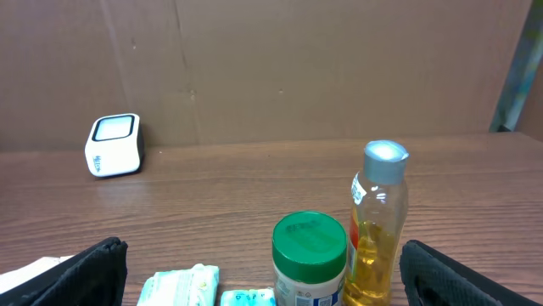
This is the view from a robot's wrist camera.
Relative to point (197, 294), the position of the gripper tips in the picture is higher.
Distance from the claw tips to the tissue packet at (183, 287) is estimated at 20 centimeters.
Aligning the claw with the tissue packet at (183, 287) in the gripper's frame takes 8 centimeters left and 15 centimeters down.
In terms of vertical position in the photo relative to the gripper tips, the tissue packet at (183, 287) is further down.
